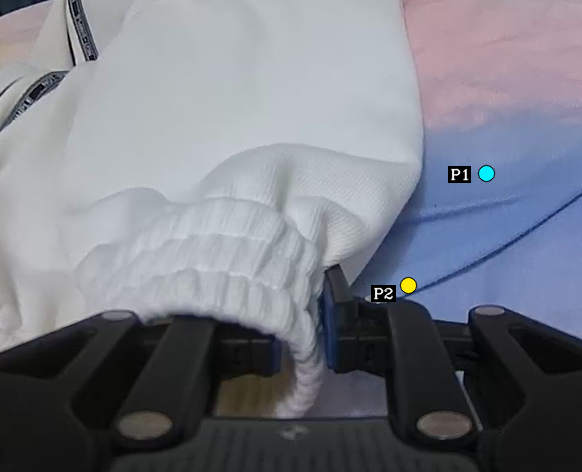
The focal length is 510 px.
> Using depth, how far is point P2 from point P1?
3.5 in
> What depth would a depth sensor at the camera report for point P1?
10.6 in
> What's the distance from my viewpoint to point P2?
9.0 in
